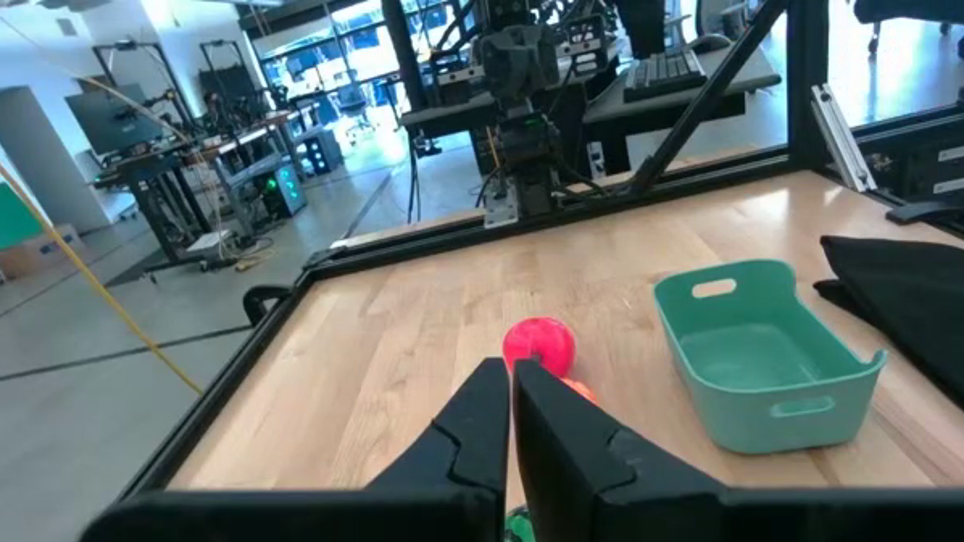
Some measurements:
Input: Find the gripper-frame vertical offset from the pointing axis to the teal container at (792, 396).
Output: down: 9.7 cm
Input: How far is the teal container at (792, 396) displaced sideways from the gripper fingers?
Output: right: 17.3 cm
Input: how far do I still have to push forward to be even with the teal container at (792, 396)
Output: around 15.8 cm
